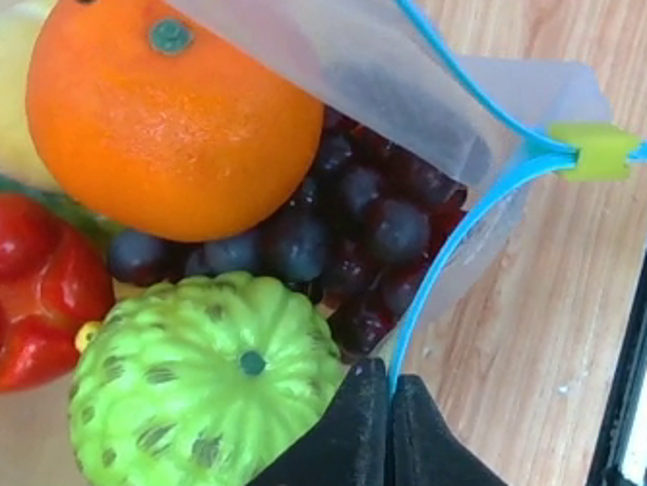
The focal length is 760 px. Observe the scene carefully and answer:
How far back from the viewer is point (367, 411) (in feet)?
0.372

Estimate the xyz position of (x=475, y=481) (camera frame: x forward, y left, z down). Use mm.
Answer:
(87, -18, 28)

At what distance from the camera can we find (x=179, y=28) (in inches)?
7.46

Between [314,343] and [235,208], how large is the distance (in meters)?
0.043

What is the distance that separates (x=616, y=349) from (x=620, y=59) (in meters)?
0.135

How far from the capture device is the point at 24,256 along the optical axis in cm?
23.8

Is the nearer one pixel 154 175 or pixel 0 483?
pixel 154 175

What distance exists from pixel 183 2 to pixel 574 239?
203 millimetres

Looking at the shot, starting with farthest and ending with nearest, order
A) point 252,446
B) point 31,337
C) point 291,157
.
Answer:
point 31,337
point 291,157
point 252,446

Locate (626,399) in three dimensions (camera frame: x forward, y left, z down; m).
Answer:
(0.306, -0.128, 0.066)

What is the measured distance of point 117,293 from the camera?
9.87 inches

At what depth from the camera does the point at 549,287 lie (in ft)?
1.048

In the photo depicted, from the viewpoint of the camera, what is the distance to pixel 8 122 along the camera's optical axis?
0.236m

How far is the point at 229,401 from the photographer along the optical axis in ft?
0.608

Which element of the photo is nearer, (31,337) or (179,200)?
(179,200)

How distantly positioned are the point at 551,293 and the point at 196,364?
18.2cm

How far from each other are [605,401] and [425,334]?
8.1cm

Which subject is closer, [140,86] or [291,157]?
[140,86]

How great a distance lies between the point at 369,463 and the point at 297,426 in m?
0.098

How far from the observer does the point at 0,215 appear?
0.238 metres

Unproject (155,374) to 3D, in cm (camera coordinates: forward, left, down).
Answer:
(18.8, 4.1, 3.2)

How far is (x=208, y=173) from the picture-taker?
0.626 feet

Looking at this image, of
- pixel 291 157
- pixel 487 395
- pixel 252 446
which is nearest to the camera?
pixel 252 446
